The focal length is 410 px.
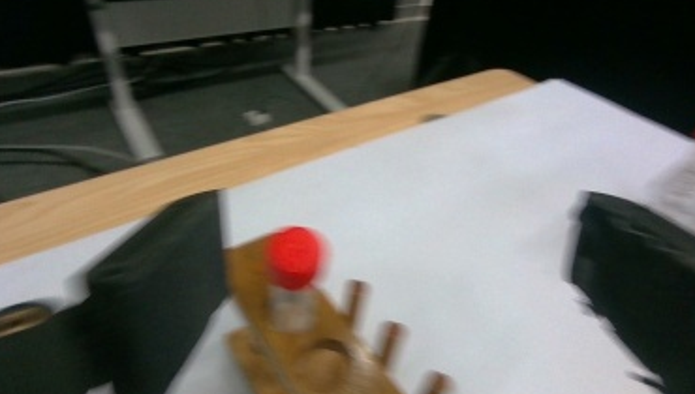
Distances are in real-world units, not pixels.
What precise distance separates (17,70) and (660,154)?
218.7 centimetres

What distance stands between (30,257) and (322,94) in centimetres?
154.8

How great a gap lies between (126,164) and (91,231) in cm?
115.1

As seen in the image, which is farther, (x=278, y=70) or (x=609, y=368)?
(x=278, y=70)

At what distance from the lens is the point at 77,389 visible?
0.180ft

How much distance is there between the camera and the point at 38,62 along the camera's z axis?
174.4 centimetres

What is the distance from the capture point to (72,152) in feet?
4.559

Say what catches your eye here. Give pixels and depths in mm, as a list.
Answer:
- tube (293,278): 138 mm
- wooden rack (339,366): 159 mm

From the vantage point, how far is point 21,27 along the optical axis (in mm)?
1647

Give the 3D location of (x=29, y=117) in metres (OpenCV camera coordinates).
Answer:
(-1.159, -0.291, 1.515)

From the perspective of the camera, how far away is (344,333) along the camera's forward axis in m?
0.171

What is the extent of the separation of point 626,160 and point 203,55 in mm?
1999

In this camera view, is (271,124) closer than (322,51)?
Yes

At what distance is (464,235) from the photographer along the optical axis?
1.134 ft

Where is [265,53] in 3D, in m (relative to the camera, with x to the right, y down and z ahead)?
(-0.419, -0.743, 2.122)

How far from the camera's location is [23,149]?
136.3cm

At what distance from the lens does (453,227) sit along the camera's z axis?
35.1cm

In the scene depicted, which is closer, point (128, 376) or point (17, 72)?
point (128, 376)
